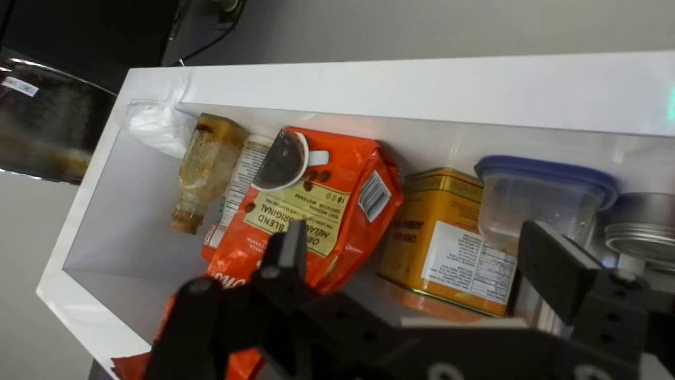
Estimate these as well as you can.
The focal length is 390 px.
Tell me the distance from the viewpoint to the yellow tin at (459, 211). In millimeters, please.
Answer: Estimated at 303mm.
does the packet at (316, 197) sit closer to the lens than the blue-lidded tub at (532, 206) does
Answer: No.
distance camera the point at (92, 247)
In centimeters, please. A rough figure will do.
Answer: Estimated at 44cm.
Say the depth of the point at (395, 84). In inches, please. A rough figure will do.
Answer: I'd estimate 10in.
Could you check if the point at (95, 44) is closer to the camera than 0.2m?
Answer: No.
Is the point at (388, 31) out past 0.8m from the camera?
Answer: No.
